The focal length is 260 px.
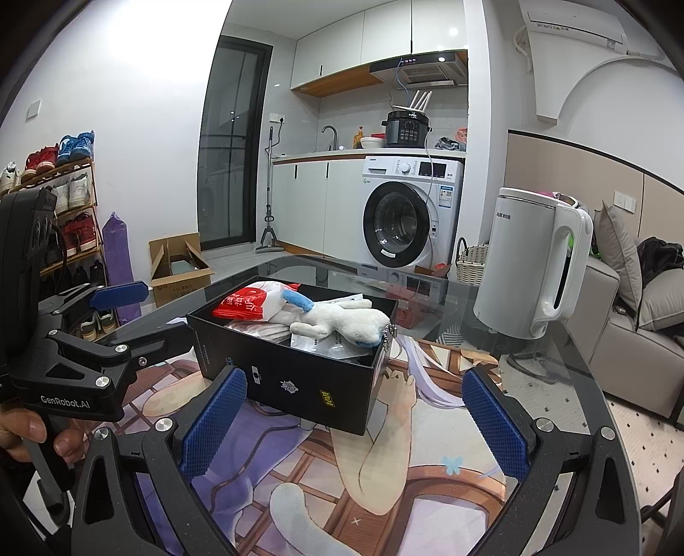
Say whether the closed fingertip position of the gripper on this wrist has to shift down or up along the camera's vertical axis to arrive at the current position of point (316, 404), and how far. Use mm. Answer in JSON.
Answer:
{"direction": "down", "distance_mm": 48}

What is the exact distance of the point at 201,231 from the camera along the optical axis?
1.959 metres

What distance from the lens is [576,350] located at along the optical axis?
31.4 cm

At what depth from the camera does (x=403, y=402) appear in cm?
23.0

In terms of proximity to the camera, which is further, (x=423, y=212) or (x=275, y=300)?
(x=423, y=212)

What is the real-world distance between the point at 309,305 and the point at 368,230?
4.455 feet

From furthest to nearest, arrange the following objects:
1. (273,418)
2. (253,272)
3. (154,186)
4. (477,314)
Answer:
(154,186)
(253,272)
(477,314)
(273,418)

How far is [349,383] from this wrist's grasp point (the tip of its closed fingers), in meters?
0.049

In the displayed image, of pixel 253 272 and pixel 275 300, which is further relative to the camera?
pixel 253 272

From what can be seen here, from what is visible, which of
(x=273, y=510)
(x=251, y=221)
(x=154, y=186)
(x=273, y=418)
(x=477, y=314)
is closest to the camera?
(x=273, y=510)

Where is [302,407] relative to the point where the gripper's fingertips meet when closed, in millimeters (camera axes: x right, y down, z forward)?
(-44, 54, 68)

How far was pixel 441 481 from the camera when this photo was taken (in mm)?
150

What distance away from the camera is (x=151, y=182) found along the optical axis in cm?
102.0

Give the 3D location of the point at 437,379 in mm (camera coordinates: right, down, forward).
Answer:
(90, 89, 263)

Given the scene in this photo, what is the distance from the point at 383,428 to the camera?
0.657 feet

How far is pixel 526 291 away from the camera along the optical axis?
1.084 ft

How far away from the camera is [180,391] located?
206 mm

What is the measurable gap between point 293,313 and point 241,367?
0.223ft

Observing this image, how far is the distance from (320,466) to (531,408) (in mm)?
223

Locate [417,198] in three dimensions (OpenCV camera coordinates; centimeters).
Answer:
(31.1, -48.5, 121.5)

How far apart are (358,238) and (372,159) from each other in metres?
0.543

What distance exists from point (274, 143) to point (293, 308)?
248.5cm

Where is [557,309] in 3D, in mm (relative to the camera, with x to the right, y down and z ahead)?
(285, 19, 288)

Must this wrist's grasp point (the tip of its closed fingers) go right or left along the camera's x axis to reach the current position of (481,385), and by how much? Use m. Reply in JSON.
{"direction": "right", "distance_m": 0.048}

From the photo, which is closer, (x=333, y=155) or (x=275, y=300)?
(x=275, y=300)

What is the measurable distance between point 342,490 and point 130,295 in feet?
0.760

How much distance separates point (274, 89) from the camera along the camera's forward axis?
184.0 cm
